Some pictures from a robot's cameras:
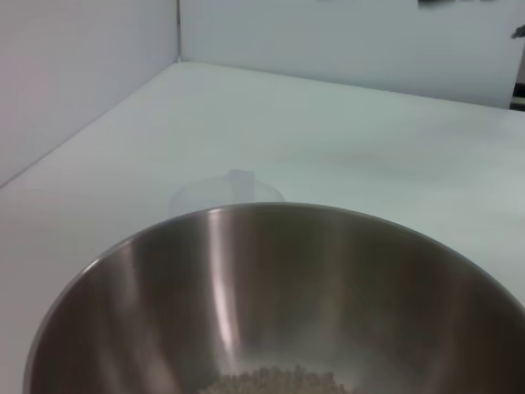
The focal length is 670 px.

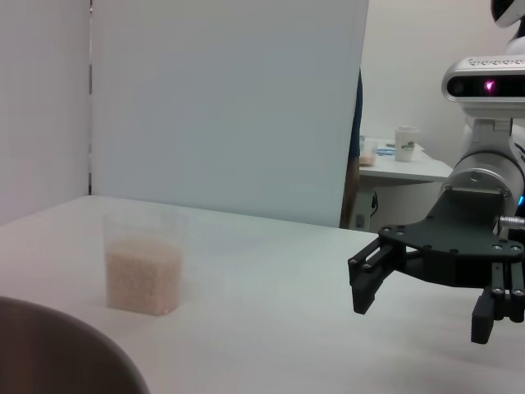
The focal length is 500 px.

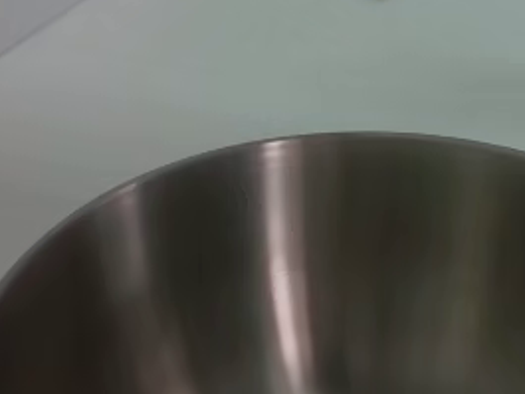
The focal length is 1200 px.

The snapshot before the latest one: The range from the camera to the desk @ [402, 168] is 1717 mm.
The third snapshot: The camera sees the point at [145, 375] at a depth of 366 mm.
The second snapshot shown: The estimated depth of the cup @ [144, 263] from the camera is 408 mm.
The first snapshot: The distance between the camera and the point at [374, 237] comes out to 368 mm.
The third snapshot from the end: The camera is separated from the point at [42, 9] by 563 mm.
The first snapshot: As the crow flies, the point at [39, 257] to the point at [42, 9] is 216 mm.
